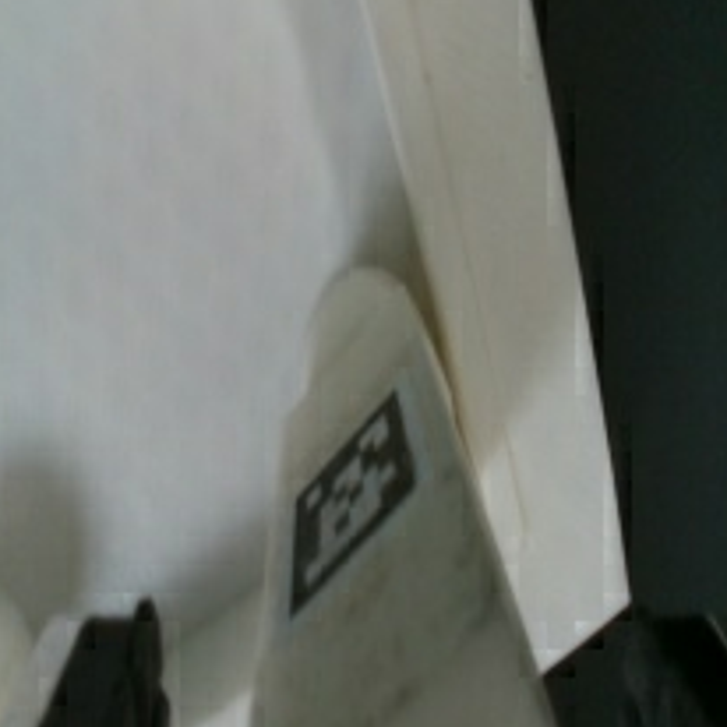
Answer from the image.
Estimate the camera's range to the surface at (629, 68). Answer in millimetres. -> 136 mm.
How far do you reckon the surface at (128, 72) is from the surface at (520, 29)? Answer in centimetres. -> 8.4 cm.
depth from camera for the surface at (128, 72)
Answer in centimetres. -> 12.5 cm.
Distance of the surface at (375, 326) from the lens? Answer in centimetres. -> 10.8 cm.
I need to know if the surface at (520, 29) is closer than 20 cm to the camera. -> Yep.
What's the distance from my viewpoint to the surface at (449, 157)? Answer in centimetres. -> 10.8 cm.
